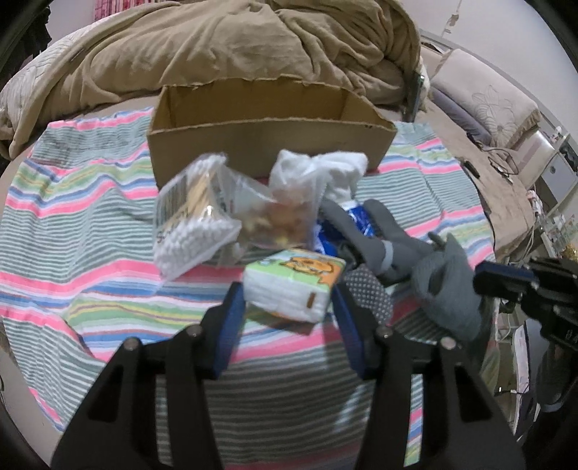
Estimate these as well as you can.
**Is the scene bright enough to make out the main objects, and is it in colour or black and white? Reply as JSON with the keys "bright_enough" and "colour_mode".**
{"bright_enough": true, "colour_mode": "colour"}

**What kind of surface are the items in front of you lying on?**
A bed with striped bedding

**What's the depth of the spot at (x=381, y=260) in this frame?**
14.3 centimeters.

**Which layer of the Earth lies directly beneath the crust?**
The mantle

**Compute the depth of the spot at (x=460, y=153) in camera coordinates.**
53.0 centimeters.

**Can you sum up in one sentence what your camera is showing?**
Black gripper fingers are near a pile of plastic packets and crumpled grey and white items, with an open brown box behind them on a striped cloth.

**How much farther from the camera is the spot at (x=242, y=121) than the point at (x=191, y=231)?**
3.3 centimeters.

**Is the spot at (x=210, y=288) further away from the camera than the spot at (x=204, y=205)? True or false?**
True.

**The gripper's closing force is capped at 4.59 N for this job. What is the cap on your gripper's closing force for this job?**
The closing force is capped at 4.59 N.

